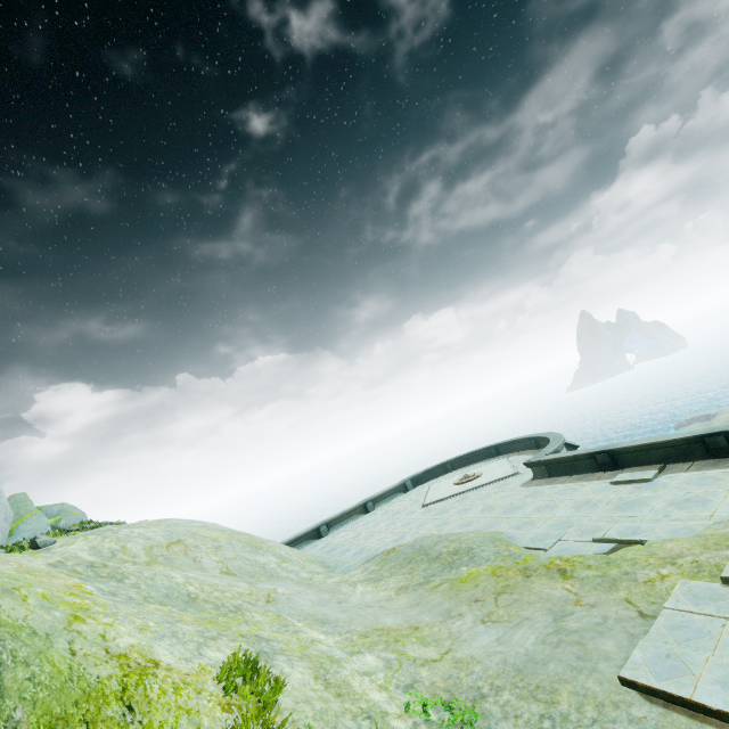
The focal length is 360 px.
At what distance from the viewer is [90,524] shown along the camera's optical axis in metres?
16.9

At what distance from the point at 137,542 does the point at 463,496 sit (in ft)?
49.7

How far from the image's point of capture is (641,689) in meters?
4.53

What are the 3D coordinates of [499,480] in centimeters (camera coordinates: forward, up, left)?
(2003, -635, -742)

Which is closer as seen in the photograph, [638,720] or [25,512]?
[638,720]

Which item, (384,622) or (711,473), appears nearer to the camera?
(384,622)

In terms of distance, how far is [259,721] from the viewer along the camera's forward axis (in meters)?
4.43

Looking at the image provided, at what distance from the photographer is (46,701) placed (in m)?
3.84

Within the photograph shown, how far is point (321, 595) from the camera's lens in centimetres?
988

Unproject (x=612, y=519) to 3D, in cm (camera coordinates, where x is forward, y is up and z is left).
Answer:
(1060, -452, -721)

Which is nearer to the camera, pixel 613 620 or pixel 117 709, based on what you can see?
pixel 117 709

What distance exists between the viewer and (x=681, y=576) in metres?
6.28

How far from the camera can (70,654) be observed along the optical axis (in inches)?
169

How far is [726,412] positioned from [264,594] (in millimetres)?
61523

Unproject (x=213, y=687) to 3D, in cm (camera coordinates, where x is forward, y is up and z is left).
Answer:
(491, -435, 203)

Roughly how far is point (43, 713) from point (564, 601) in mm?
7805

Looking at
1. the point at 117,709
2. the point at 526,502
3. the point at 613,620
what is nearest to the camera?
the point at 117,709

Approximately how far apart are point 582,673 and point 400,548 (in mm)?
9668

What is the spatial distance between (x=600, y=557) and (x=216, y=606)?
27.1 feet

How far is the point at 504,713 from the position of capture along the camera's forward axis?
16.3 feet

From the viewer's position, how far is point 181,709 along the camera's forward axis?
14.5 feet

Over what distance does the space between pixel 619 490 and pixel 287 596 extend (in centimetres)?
1125

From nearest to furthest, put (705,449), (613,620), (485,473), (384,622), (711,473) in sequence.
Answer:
(613,620)
(384,622)
(711,473)
(705,449)
(485,473)
